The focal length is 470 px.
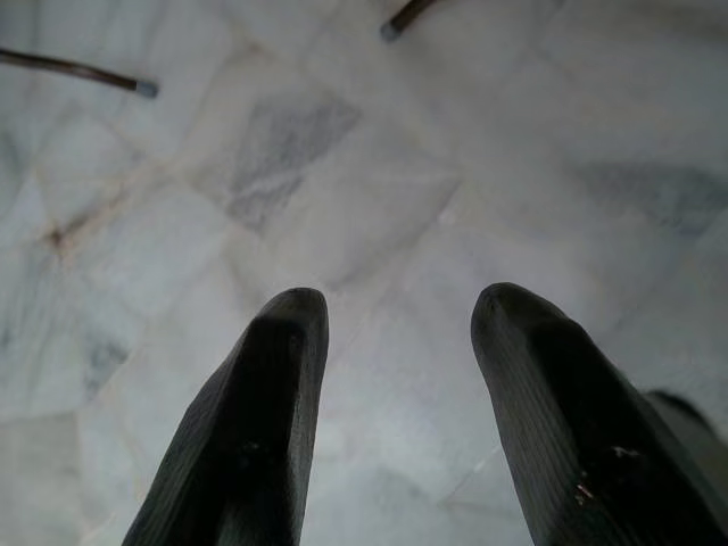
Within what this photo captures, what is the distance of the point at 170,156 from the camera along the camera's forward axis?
816 millimetres

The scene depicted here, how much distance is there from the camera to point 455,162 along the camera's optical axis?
2.264 feet

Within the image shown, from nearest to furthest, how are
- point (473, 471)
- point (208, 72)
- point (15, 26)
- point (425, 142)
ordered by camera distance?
point (473, 471)
point (425, 142)
point (208, 72)
point (15, 26)

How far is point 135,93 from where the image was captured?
0.832 meters

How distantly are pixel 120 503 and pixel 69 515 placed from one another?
11.4 cm

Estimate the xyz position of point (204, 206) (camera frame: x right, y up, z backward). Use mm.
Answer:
(-286, 114, -800)

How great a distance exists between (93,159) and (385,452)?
732 mm

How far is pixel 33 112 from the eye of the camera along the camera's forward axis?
88.1 cm

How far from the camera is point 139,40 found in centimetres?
83.4

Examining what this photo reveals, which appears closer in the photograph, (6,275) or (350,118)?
(350,118)

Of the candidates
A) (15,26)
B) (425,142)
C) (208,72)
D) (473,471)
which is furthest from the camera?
(15,26)

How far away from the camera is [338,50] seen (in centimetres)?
77.1

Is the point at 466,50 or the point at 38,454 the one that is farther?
the point at 38,454

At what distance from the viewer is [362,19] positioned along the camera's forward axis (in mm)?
773

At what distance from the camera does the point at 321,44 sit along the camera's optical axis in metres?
0.777

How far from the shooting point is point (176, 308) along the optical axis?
2.658 feet

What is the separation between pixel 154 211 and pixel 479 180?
0.565 metres

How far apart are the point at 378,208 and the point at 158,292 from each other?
0.426m

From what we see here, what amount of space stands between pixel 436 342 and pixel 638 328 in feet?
0.872

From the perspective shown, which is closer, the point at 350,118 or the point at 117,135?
the point at 350,118

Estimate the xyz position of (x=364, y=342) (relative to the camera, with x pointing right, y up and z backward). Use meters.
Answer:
(-0.006, -0.106, -0.691)

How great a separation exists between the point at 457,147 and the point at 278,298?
0.655m

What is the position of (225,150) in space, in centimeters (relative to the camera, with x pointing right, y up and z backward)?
(-24.7, 20.9, -79.4)
